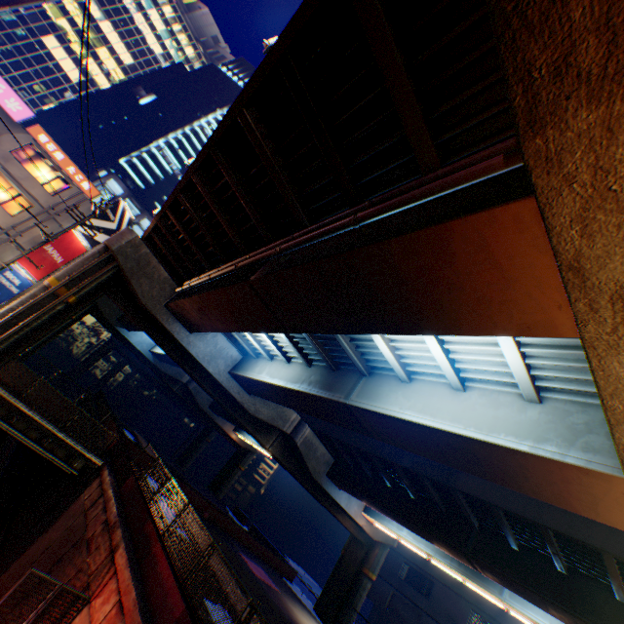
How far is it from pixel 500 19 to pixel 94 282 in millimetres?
18296

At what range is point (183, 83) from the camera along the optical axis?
58.0 meters

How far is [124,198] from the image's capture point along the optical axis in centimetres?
5131

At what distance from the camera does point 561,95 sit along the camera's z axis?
214 centimetres

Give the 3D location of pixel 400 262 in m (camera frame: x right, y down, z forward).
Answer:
(1.43, -0.80, 5.07)

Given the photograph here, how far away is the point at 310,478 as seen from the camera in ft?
78.3

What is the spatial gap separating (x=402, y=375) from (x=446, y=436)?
2.19 m

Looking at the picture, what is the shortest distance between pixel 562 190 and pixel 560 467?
624 centimetres

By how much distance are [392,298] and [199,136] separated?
67.0 metres

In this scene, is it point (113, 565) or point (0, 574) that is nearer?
point (113, 565)

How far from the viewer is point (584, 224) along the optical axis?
251 centimetres

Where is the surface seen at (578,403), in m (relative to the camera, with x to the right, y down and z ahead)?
(5.68, 1.94, 6.64)

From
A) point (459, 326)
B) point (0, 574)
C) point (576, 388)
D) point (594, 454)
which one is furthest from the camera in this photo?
point (0, 574)

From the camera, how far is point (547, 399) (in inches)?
278

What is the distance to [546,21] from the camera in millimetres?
2039

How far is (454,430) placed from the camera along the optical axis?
7.76 meters

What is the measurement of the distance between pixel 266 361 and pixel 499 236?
14683 millimetres

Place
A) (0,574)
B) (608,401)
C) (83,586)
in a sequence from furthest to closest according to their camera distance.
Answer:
(0,574)
(83,586)
(608,401)

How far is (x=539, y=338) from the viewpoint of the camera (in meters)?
6.23

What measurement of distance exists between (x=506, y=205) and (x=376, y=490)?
2079 cm

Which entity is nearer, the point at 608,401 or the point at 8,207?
the point at 608,401

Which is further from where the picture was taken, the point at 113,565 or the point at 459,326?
the point at 113,565

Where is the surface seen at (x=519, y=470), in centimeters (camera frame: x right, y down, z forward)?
(475, 363, 715)
